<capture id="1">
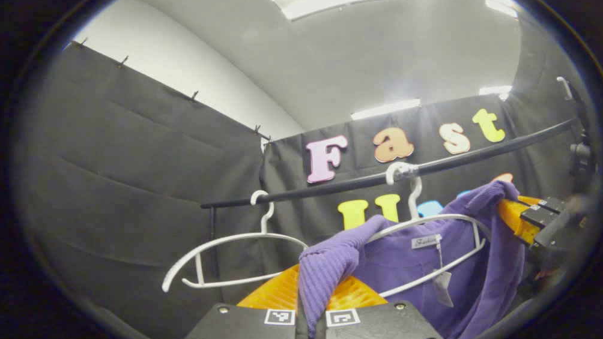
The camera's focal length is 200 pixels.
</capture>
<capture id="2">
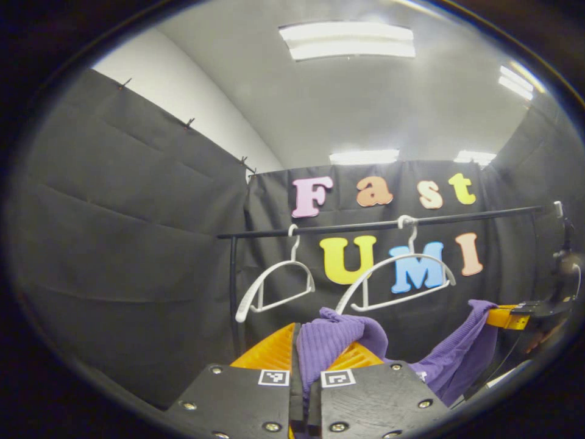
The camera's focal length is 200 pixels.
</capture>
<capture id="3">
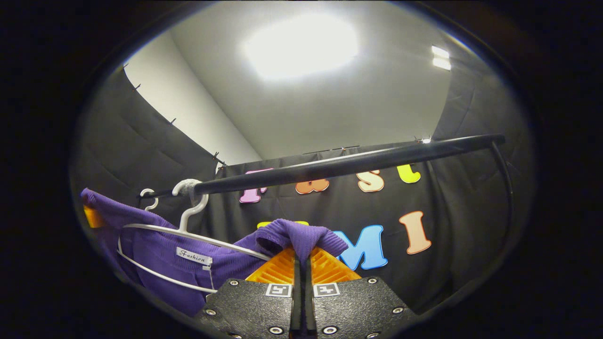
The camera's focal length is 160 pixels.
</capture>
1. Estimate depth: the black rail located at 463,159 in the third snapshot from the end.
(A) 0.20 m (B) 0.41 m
A
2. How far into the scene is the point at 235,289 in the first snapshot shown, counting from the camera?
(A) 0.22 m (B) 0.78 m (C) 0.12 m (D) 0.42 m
B
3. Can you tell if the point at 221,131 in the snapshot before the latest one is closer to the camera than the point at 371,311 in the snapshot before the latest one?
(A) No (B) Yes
A
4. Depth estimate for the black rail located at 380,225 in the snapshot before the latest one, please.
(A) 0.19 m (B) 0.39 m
B
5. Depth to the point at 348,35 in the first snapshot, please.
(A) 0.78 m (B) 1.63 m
B
